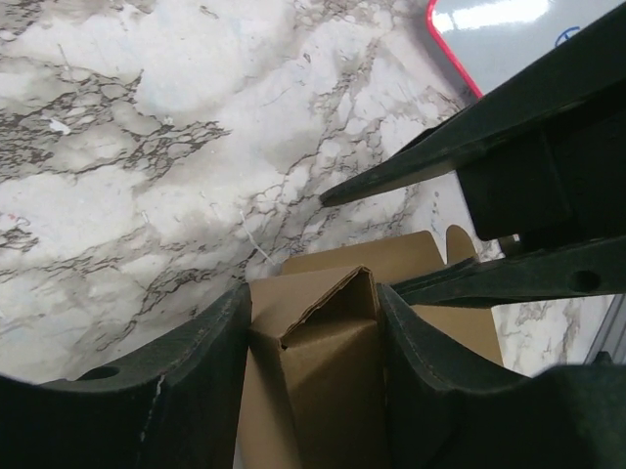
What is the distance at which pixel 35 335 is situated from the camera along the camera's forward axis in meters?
0.19

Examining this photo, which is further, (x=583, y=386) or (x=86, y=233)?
(x=86, y=233)

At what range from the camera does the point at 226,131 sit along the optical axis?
26.7 cm

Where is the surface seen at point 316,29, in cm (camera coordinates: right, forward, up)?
(0.3, 33.9, 16.4)

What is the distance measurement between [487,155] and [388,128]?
19.4cm

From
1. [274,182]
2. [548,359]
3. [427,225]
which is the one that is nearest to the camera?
[274,182]

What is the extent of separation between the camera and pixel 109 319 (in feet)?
0.67

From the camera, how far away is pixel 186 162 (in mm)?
246

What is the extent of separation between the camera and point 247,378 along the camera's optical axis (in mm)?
144

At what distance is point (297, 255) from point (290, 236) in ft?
0.04

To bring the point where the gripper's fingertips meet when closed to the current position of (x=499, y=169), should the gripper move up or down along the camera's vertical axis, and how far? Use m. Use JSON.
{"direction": "up", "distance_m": 0.049}

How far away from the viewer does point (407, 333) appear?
0.10 m

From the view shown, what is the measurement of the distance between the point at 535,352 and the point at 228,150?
0.38 m

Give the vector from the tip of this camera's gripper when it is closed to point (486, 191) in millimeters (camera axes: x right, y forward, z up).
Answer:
(78, 39, 40)

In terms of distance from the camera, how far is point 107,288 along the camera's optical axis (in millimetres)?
206

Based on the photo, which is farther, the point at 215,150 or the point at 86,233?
the point at 215,150

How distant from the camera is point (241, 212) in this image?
10.22 inches

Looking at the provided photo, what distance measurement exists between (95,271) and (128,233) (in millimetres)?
25

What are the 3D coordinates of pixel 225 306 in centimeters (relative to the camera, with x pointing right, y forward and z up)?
(-2.4, 11.9, -2.0)

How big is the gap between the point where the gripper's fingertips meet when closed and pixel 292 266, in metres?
0.11

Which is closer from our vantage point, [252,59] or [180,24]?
[180,24]

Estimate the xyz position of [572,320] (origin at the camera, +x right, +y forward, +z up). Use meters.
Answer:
(0.321, 0.503, -0.107)

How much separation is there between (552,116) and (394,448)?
11.8cm

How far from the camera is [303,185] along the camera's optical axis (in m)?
0.29

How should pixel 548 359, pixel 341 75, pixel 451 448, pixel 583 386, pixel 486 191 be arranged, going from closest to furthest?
pixel 583 386, pixel 451 448, pixel 486 191, pixel 341 75, pixel 548 359

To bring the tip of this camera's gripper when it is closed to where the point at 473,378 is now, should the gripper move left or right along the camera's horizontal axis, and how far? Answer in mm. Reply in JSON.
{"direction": "right", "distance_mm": 26}

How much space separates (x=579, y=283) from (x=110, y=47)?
0.25m
